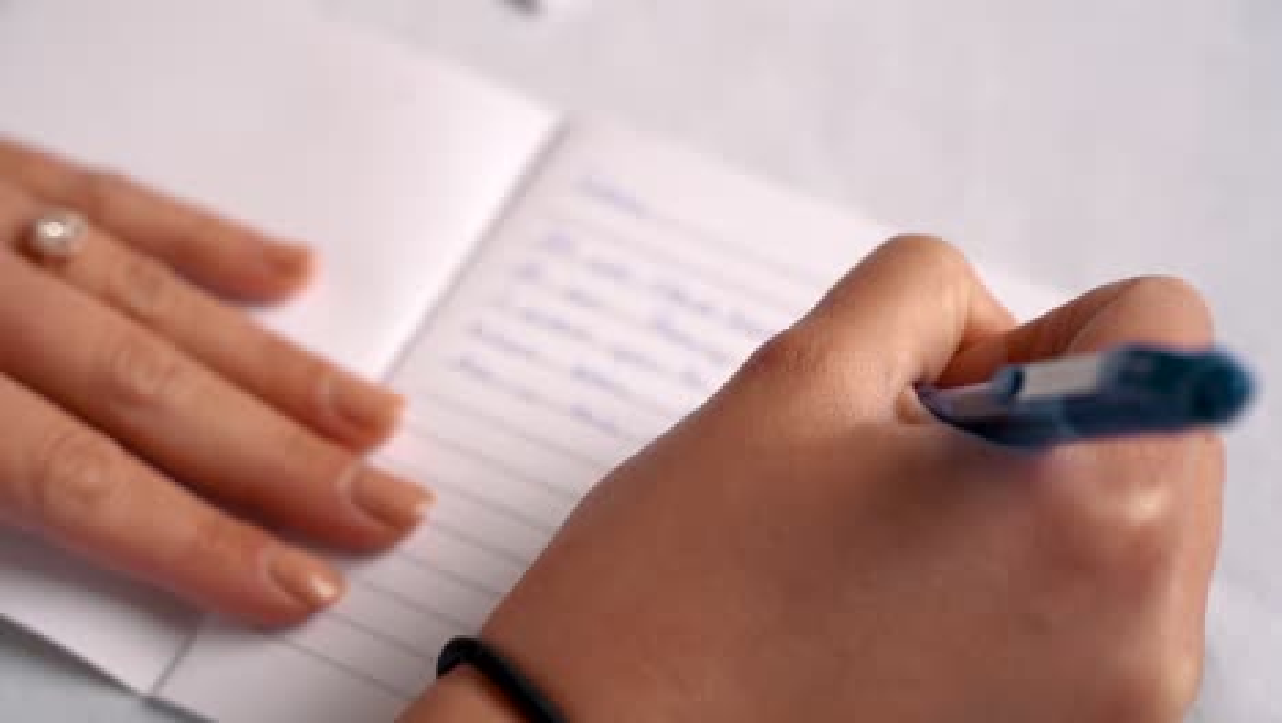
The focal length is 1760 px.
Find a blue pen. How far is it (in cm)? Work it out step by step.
Pixel: (1097, 395)
Endpoints: (929, 409), (1250, 382)
Size in pixels = sqrt((1250 - 929)^2 + (409 - 382)^2) = 322 px
True size ≈ 5.2 cm
Distance = focal length * true size / size in pixels = 1760 * 5.2 / 322 = 28.4 cm
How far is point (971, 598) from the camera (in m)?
0.325
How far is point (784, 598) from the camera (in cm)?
33.3
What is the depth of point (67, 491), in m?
0.410
